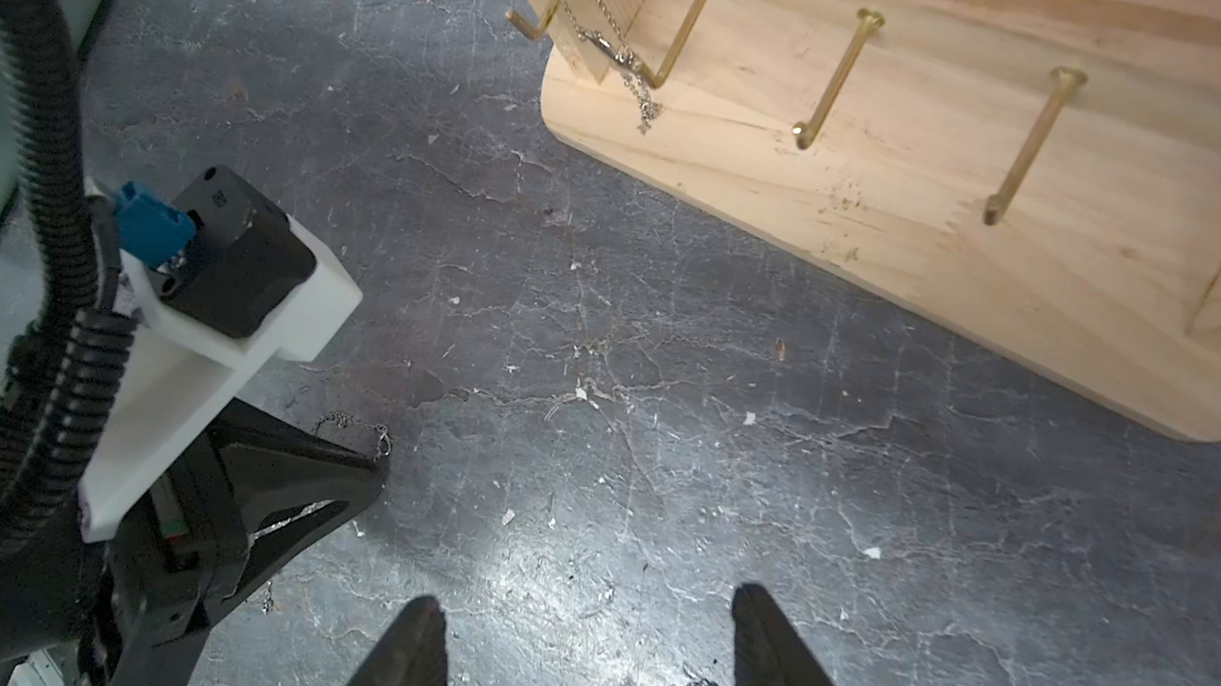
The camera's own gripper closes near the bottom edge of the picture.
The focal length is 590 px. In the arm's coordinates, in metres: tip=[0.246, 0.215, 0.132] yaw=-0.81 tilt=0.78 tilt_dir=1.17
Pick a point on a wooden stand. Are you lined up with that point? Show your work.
Wooden stand: at (1182, 265)
Where the gripper would land if lowered vertically: (717, 548)
Gap right in the picture ≈ 0.135 m
Gap up in the picture ≈ 0.078 m
Picture right, in the arm's axes = (cos(yaw), sin(yaw)) = (cos(-0.81), sin(-0.81)) = (0.689, -0.724)
Picture up, in the arm's axes = (-sin(yaw), cos(yaw)) = (0.724, 0.689)
Move = gap right * picture right + gap up * picture up = 0.135 * (0.689, -0.724) + 0.078 * (0.724, 0.689) = (0.149, -0.044) m
New position = tip + move = (0.246, 0.215) + (0.149, -0.044) = (0.395, 0.171) m
Distance to move = sqrt(0.149^2 + (-0.044)^2) = 0.155 m
Lined up (within 0.02 m)? 0.155 >= 0.02, so no
